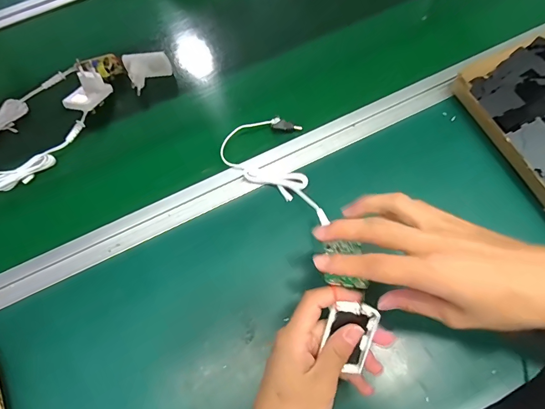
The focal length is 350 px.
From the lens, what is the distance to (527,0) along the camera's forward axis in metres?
0.863

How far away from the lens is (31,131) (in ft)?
1.593

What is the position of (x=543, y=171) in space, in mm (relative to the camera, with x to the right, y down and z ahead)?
(307, -38, 394)

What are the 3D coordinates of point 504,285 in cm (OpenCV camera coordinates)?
(14.5, 5.1, 21.8)

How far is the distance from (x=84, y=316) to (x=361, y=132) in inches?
15.35

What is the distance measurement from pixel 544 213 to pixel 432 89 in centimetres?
19.4

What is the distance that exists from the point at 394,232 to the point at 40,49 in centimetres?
72.0

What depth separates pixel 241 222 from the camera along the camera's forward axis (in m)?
0.415

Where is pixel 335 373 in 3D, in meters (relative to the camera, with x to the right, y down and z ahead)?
(0.049, 0.133, 0.274)

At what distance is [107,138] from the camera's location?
0.487 meters

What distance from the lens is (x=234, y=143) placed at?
447mm

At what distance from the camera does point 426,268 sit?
23.0 centimetres

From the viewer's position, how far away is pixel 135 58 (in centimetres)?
47.0

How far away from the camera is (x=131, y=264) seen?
400mm

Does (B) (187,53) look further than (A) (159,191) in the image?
Yes

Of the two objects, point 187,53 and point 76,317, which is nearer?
point 76,317

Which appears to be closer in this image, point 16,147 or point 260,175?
point 260,175

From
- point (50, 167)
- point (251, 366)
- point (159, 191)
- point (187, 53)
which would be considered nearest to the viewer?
point (251, 366)

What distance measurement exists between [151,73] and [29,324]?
1.143ft

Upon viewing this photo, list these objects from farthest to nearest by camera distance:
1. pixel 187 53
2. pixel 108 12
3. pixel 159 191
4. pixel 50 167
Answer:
1. pixel 187 53
2. pixel 108 12
3. pixel 159 191
4. pixel 50 167

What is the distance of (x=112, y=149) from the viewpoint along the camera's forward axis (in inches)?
19.31

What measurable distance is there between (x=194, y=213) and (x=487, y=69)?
0.420 m
